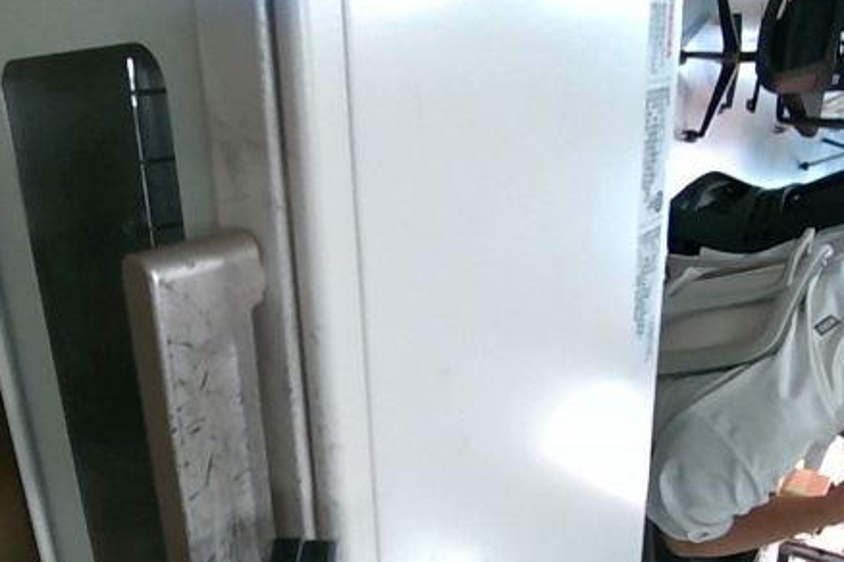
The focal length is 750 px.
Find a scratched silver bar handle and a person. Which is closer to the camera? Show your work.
Scratched silver bar handle: pixel (203, 432), depth ≈ 15.5 cm
Person: pixel (775, 391), depth ≈ 106.9 cm
Comparison: 15.5 < 106.9
Answer: scratched silver bar handle
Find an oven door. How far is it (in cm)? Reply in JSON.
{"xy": [64, 335], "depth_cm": 25.4}
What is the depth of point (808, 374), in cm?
108.4
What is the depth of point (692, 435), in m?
1.086
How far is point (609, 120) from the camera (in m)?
0.245
